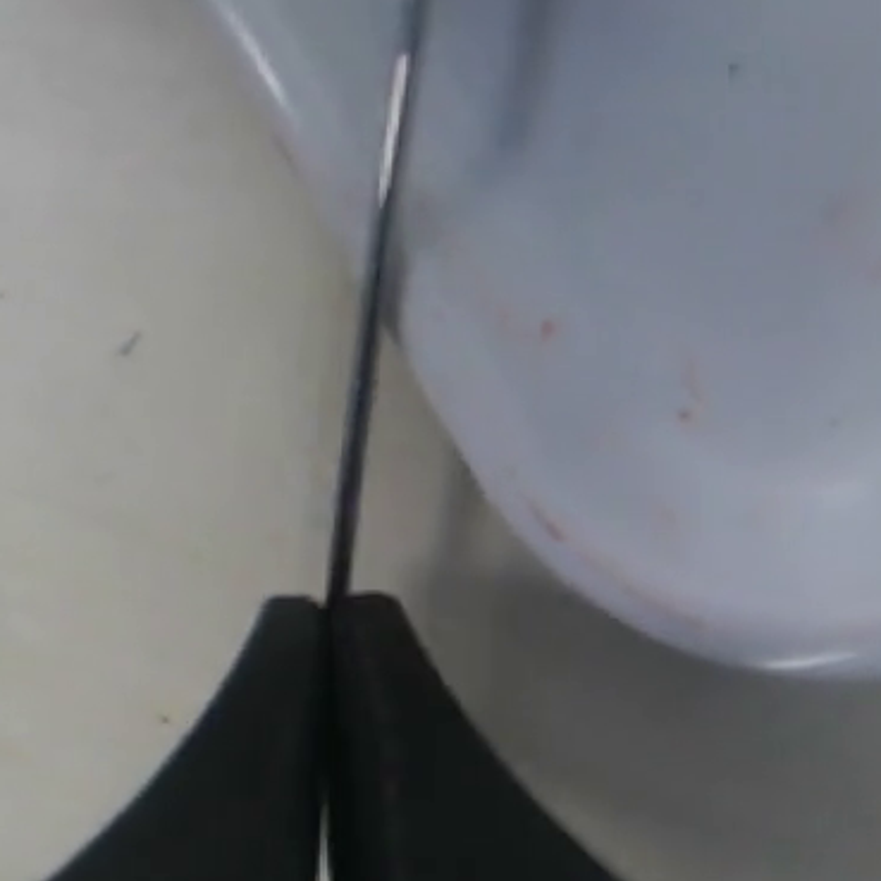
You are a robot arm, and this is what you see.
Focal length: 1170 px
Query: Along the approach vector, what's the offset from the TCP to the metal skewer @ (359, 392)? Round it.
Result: Approximately 2 cm
